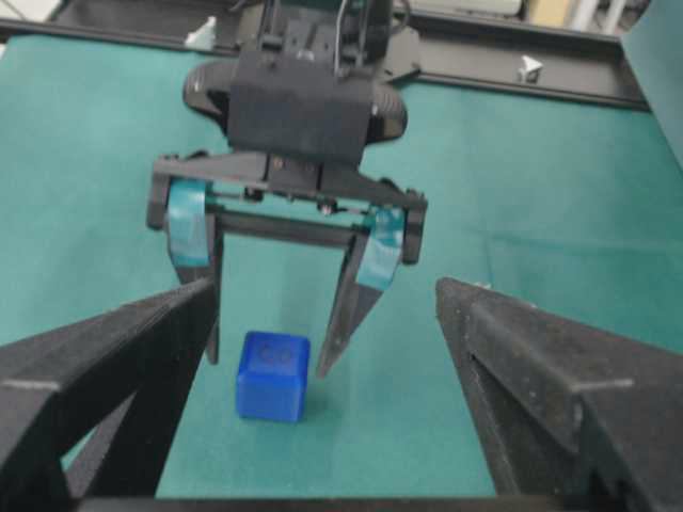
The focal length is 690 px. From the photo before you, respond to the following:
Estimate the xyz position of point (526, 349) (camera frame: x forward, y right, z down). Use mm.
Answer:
(103, 28, 12)

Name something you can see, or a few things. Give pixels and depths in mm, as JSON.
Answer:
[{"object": "block", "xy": [273, 377], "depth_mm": 394}]

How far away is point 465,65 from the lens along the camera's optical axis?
768 mm

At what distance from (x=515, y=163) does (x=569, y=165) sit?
2.16 inches

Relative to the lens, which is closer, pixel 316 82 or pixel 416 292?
pixel 316 82

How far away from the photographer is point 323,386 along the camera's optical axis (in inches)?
17.58

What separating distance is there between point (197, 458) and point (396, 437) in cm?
12.0

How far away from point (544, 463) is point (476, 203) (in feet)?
1.669

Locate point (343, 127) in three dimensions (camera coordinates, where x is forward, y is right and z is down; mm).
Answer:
(285, 3, -57)

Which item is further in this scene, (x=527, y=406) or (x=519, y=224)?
(x=519, y=224)

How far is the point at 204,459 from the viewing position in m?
0.397

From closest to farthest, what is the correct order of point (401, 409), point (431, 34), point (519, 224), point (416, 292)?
point (401, 409), point (416, 292), point (519, 224), point (431, 34)

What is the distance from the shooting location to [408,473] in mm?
411

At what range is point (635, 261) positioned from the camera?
0.580 m

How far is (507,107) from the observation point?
0.723 metres

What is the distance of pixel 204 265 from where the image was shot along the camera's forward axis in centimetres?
32.6

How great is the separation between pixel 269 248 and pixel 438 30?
43.1cm

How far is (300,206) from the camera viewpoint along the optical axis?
1.881 ft
